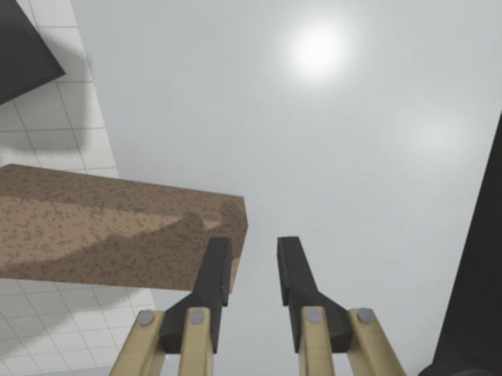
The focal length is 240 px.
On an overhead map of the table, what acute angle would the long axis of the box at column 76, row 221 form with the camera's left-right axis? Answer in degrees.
Approximately 12°.
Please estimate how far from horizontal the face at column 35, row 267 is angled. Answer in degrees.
Approximately 0°.
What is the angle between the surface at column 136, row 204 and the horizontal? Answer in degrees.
Approximately 90°.
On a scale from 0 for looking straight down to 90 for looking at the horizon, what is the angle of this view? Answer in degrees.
Approximately 26°.
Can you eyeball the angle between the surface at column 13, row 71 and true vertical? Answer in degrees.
Approximately 90°.
